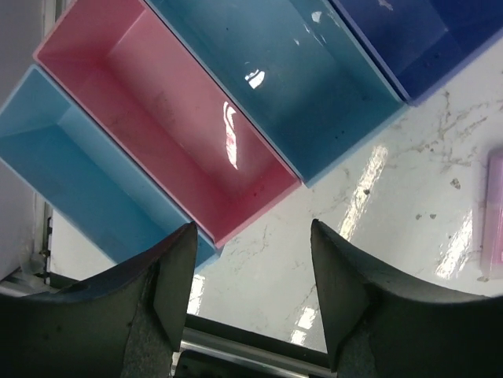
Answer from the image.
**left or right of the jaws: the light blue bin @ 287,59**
Right

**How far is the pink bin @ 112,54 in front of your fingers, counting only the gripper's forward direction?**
16.4 centimeters

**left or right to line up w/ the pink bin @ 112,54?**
Left

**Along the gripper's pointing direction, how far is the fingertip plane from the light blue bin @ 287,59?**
15.1 centimeters

